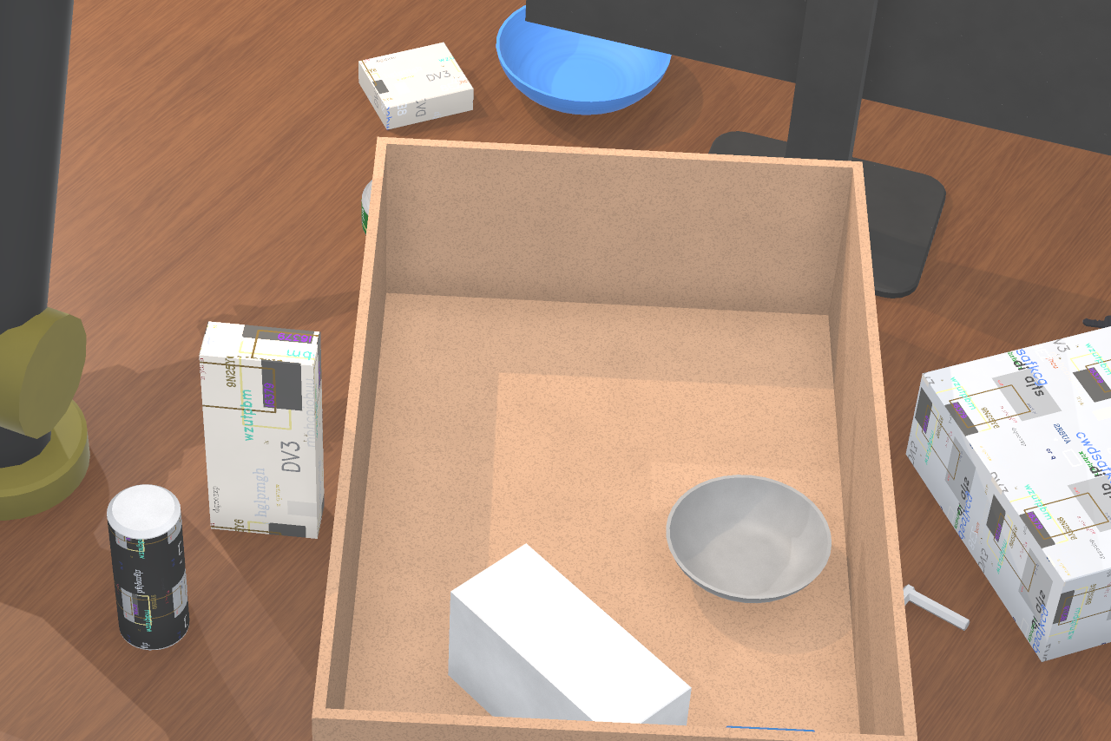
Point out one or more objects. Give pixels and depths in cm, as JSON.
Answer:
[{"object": "box", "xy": [263, 429], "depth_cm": 196.2}]

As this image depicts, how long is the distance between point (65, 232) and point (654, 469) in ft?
1.892

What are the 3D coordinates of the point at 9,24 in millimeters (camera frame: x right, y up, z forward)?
(-387, 245, 1838)

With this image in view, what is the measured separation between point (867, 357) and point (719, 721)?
0.987 feet

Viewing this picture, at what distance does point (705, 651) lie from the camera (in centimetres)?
197.9

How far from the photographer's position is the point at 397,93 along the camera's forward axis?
2405 mm

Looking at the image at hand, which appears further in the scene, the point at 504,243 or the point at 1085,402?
the point at 504,243

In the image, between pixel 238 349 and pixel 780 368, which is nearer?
pixel 238 349

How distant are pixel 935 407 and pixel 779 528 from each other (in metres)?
0.158

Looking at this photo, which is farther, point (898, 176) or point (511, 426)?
point (898, 176)

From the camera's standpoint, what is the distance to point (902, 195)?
2361 millimetres

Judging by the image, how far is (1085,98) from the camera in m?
2.168

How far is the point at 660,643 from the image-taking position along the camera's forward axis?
1.982 metres

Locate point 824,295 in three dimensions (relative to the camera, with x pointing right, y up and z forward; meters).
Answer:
(0.231, 0.065, 2.236)

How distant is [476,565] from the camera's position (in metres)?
2.029

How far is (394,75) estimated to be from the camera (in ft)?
7.948

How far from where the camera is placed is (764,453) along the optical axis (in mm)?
2131

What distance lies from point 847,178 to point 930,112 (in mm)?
131
